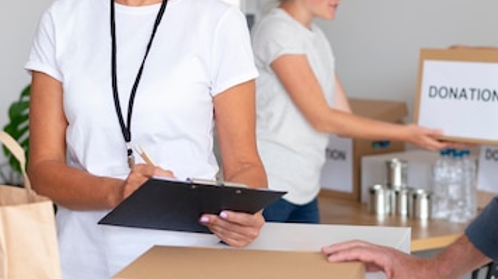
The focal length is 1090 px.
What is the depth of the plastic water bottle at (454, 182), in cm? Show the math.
Edge pixels: (455, 149), (455, 223)
Real size ≈ 25.5 cm
Size in the image = 223 - 149 = 74 px
Depth = focal length × real size / size in the image = 1090 × 25.5 / 74 = 375.6 cm
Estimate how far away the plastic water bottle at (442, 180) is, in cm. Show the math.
Edge pixels: (442, 149), (439, 219)
Real size ≈ 24.4 cm
Size in the image = √((442 - 439)² + (219 - 149)²) = 70 px
Depth = focal length × real size / size in the image = 1090 × 24.4 / 70 = 379.9 cm
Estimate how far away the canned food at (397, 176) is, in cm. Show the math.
Edge pixels: (396, 157), (396, 190)
Real size ≈ 11.7 cm
Size in the image = 190 - 157 = 33 px
Depth = focal length × real size / size in the image = 1090 × 11.7 / 33 = 386.5 cm
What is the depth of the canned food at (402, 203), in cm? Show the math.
Edge pixels: (404, 187), (404, 219)
Real size ≈ 11.2 cm
Size in the image = 219 - 187 = 32 px
Depth = focal length × real size / size in the image = 1090 × 11.2 / 32 = 381.5 cm
